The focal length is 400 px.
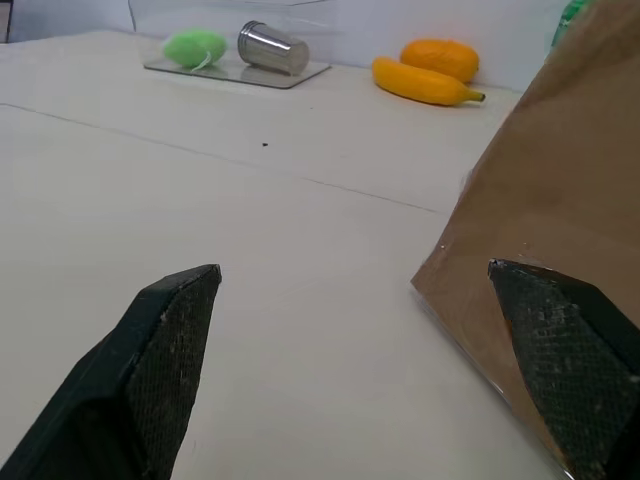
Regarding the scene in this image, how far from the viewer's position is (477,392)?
162 mm

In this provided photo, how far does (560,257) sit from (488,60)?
539 millimetres

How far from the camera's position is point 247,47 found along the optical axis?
575mm

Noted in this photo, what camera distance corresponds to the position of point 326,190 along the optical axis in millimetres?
300

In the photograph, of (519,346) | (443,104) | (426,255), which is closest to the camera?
(519,346)

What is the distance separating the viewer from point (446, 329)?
176 mm

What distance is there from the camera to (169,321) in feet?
0.229

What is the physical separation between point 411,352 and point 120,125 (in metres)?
0.358

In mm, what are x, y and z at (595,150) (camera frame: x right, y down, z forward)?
(98, -31, 137)

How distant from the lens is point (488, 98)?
1.784 feet

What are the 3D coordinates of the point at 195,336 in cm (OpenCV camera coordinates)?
(-2.5, 2.1, 8.4)

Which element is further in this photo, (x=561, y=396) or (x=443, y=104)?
(x=443, y=104)

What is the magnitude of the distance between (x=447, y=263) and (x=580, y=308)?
0.113 metres

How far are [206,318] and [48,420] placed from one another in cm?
4.1

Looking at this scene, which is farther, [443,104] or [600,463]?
[443,104]

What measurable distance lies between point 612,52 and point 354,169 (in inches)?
8.36

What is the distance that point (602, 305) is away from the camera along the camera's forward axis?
7.0 centimetres

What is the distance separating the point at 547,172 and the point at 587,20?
0.171 feet

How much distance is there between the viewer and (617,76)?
13.1cm

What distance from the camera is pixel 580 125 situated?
14.0cm

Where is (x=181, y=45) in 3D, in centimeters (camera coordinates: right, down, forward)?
(-18.6, -27.2, 55.1)

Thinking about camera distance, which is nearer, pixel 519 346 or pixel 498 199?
pixel 519 346

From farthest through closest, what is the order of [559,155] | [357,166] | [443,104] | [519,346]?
[443,104]
[357,166]
[559,155]
[519,346]
